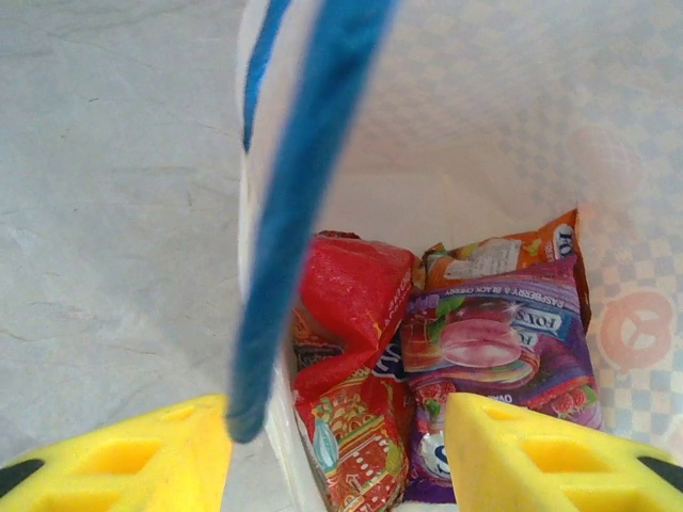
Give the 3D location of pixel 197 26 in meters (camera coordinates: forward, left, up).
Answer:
(0.430, 0.142, 0.240)

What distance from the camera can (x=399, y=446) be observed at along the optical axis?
274 millimetres

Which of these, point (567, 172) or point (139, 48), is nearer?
point (567, 172)

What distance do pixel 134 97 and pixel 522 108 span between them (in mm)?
347

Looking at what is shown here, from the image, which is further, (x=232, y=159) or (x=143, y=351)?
(x=232, y=159)

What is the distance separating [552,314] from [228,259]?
0.870ft

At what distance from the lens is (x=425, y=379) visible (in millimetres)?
288

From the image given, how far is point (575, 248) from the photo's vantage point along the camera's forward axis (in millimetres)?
283

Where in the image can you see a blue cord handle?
(289, 213)

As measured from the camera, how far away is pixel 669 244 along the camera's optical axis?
9.86 inches

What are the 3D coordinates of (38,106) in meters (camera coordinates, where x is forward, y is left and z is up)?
(0.386, 0.276, 0.141)

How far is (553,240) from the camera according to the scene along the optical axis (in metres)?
0.298

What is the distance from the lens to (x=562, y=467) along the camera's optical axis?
0.071 m

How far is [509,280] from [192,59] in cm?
36.6

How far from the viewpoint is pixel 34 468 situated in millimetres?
61

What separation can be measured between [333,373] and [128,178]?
272 millimetres

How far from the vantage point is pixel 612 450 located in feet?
0.212

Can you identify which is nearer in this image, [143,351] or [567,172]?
[567,172]
